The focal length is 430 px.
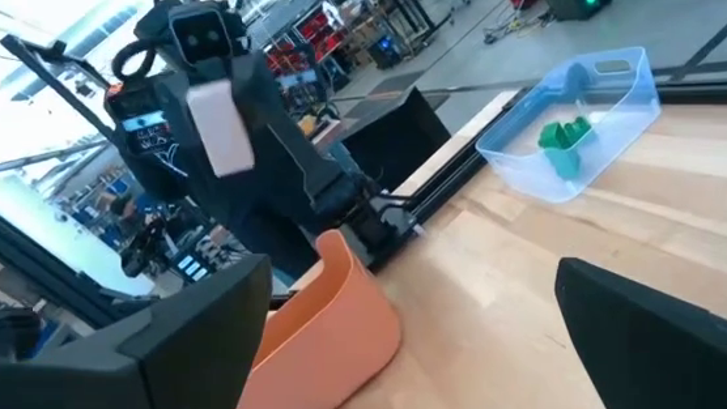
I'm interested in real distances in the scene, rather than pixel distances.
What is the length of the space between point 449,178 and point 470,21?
4.987 metres

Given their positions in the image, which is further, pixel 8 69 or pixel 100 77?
pixel 8 69

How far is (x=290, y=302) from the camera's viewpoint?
0.599 m

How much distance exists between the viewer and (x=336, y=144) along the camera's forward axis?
1.887 metres

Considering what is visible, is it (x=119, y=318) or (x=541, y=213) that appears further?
(x=119, y=318)

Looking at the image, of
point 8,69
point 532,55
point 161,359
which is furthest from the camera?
point 8,69

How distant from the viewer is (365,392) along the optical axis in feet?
1.554

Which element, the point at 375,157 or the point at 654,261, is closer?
the point at 654,261

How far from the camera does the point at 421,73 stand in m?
4.761

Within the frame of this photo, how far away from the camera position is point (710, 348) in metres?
0.062

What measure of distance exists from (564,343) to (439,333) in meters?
0.142

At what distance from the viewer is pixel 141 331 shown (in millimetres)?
69

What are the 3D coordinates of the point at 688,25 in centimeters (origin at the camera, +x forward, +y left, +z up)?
(211.9, -167.8, 92.4)

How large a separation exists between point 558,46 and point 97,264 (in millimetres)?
4806

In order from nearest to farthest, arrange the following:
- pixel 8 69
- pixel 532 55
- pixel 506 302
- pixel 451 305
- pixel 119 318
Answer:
1. pixel 506 302
2. pixel 451 305
3. pixel 119 318
4. pixel 532 55
5. pixel 8 69

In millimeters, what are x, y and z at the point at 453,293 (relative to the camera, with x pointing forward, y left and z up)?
(502, -108, -106)

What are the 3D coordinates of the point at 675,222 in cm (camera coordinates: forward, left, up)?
(37.0, -28.2, -1.6)

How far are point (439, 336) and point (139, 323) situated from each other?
1.403ft

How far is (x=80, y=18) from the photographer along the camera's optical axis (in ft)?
13.900

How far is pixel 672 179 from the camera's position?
0.406 metres

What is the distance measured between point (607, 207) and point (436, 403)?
269 millimetres

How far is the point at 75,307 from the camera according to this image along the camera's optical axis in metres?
0.570

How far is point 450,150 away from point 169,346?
30.59 inches
